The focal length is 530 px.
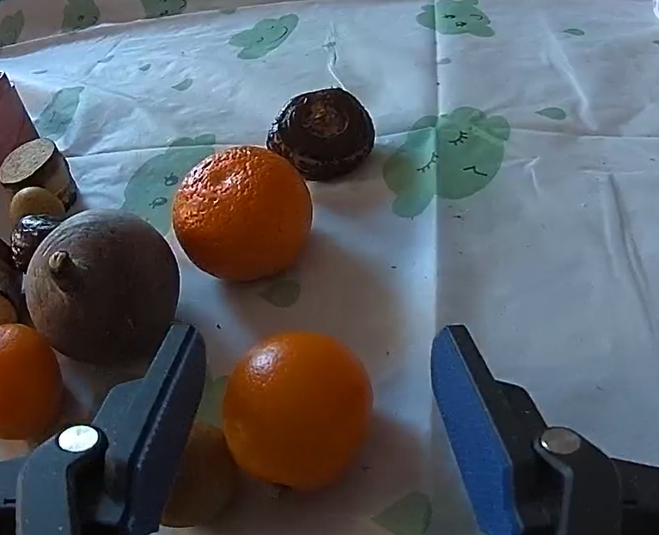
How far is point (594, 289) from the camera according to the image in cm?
15.1

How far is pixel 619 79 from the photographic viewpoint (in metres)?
0.226

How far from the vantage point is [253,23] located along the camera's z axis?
34.3 centimetres

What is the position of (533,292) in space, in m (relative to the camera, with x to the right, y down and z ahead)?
(0.063, 0.009, 0.154)

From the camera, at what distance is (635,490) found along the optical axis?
2.76 inches

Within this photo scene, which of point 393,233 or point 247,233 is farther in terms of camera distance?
point 393,233

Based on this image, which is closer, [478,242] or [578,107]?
[478,242]

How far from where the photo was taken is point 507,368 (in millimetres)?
139

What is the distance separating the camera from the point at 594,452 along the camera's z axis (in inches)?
2.92

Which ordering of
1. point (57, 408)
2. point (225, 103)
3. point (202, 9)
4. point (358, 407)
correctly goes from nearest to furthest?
point (358, 407) < point (57, 408) < point (225, 103) < point (202, 9)

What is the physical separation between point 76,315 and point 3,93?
0.196 meters

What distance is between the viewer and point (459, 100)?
0.742 feet

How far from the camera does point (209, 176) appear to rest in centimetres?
16.7

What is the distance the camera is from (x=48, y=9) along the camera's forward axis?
0.410 metres

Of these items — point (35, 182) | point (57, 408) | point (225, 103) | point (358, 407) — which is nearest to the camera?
point (358, 407)

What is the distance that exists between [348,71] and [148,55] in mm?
160

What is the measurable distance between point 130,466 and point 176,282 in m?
0.088

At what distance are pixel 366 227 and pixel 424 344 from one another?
5.4 centimetres

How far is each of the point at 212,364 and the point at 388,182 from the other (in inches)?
3.72

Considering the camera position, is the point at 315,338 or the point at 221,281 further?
the point at 221,281

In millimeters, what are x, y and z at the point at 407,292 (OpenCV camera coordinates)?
(24, 8, 163)

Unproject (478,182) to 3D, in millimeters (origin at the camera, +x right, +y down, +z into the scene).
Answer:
(56, -31, 189)

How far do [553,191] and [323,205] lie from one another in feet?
0.285
